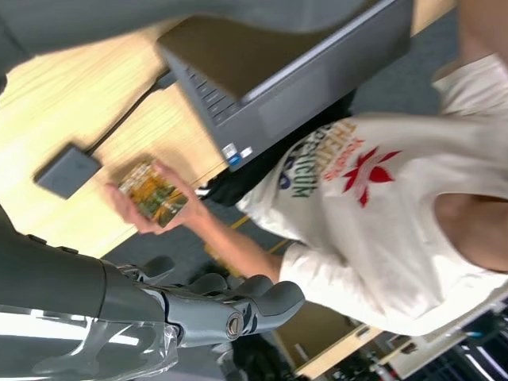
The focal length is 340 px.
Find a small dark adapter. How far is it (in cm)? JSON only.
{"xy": [71, 167], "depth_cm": 42.9}
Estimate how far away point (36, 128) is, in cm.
39.0
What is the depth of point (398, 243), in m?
0.582
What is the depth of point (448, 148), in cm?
60.7
